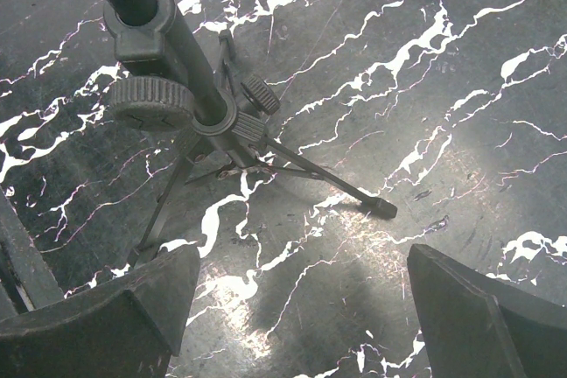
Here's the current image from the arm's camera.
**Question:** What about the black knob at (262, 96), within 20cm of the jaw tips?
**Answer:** Yes

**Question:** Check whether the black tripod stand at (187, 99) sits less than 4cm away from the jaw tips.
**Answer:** No

